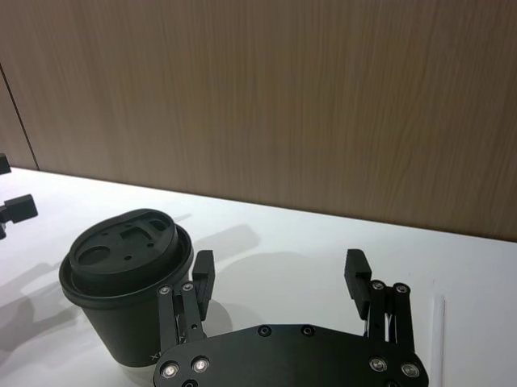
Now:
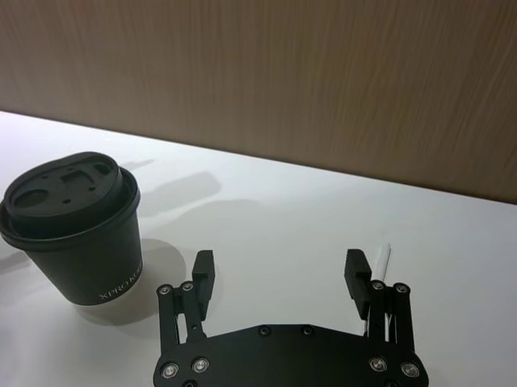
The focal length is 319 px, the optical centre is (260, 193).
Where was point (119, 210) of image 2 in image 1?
[176, 265]
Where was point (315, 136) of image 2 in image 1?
[351, 187]
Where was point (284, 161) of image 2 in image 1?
[320, 212]
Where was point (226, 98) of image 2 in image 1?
[262, 154]
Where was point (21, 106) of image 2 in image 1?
[67, 166]
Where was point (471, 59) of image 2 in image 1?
[506, 107]
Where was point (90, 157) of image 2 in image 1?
[146, 214]
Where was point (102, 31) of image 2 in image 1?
[148, 98]
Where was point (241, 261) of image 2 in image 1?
[288, 317]
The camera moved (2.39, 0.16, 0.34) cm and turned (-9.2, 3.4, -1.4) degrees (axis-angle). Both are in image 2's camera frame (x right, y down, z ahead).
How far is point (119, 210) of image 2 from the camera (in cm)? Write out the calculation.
In image 1: (176, 265)
Lens distortion: small
Corrected for the turn = (176, 265) rotated by (9.2, -3.4, 1.4) degrees = (156, 211)
Parallax in x = 156 - 119 = 37 px
Pixels from centre = 156 - 260 = -104 px
Depth = (focal length · move right - pixels from centre · move ahead) / parallax = (319 · 2.39 - (-104) · 0.34) / 37 = (762.41 - (-35.36)) / 37 = 797.77 / 37 = 21.6 cm
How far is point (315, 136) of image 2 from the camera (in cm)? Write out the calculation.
In image 1: (351, 187)
Lens distortion: small
Corrected for the turn = (351, 187) rotated by (9.2, -3.4, 1.4) degrees = (333, 138)
Parallax in x = 333 - 315 = 18 px
Pixels from centre = 333 - 260 = 73 px
Depth = (focal length · move right - pixels from centre · move ahead) / parallax = (319 · 2.39 - 73 · 0.34) / 18 = (762.41 - 24.82) / 18 = 737.59 / 18 = 41.0 cm
